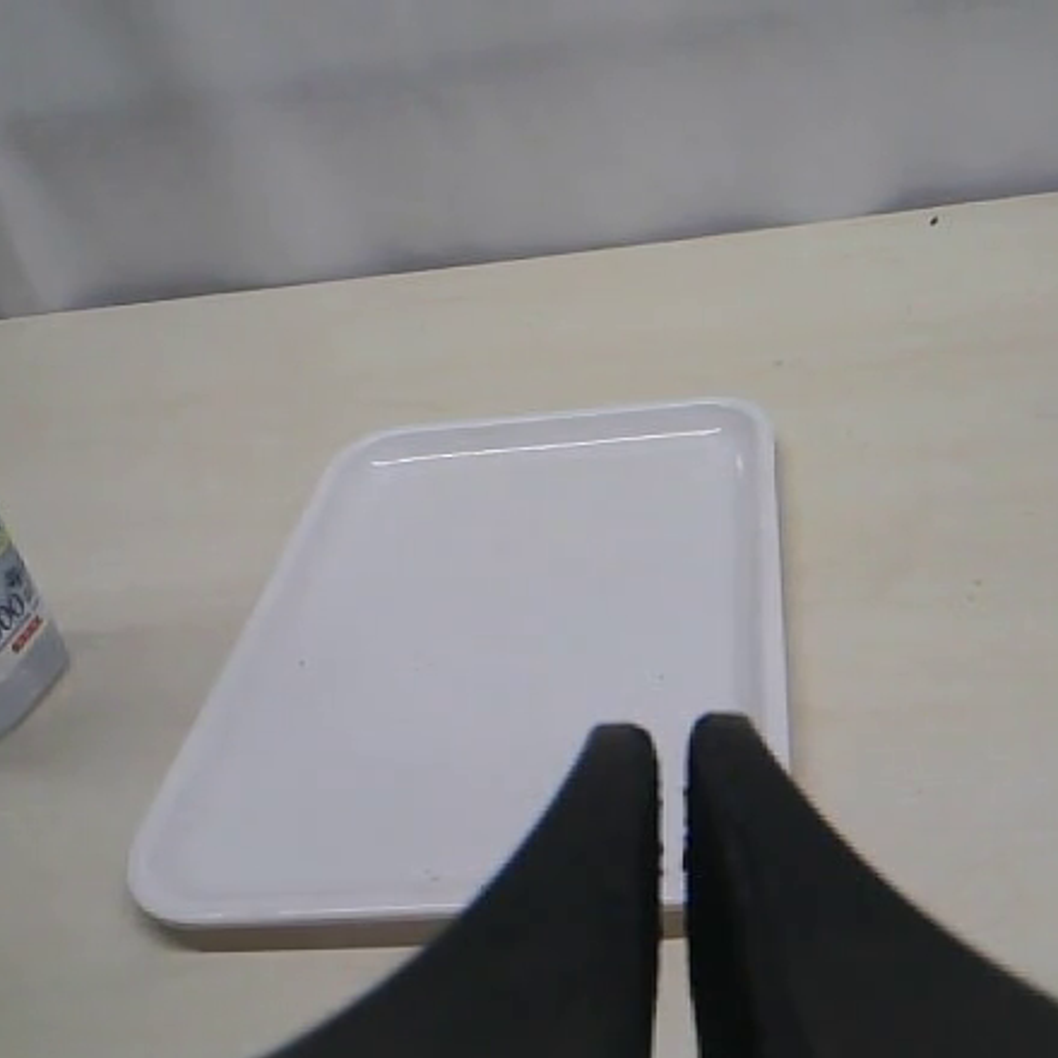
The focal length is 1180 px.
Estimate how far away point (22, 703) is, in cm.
42.5
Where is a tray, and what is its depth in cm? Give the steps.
Pixel: (506, 626)
Edge pixels: (225, 670), (785, 666)
Apparent span = √((785 - 225)² + (670 - 666)²) = 560 px
Physical span ≈ 19.6 cm
Distance from the camera = focal length · physical span / apparent span = 1180 · 19.6 / 560 = 41.3 cm
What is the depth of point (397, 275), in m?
0.737
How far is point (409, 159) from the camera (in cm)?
69.0
